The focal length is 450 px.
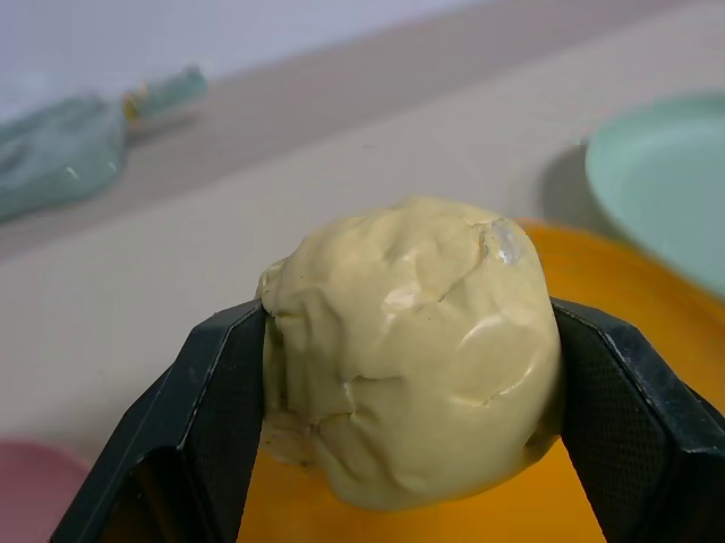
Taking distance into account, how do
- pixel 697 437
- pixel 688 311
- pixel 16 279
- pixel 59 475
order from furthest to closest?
pixel 16 279 → pixel 688 311 → pixel 59 475 → pixel 697 437

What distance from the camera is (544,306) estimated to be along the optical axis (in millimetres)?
83

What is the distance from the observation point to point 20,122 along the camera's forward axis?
0.362m

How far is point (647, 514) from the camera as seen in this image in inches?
2.45

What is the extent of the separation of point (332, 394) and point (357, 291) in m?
0.018

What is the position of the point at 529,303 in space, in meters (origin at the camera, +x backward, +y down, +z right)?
(-0.080, 0.006, 0.030)

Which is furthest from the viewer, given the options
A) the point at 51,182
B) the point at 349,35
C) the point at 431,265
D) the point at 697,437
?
the point at 349,35

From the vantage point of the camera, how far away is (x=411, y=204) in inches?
3.74

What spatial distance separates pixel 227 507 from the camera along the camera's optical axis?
6.8 centimetres

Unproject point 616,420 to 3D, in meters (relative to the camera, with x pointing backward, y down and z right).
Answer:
(-0.067, 0.022, 0.039)

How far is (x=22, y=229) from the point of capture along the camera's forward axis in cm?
28.2

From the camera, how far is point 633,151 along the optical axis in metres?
0.250

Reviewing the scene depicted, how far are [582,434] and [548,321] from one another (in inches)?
0.79

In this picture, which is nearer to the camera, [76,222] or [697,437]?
[697,437]

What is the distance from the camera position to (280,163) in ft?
1.012

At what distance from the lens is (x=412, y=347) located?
0.071 m

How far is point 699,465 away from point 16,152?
0.414 m

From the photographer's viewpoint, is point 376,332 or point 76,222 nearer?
point 376,332

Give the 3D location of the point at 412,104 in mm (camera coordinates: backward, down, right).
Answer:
(-353, -133, 40)

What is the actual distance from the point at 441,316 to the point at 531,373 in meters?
0.019

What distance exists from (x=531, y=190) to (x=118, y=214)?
25.2cm

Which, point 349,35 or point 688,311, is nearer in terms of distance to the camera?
point 688,311
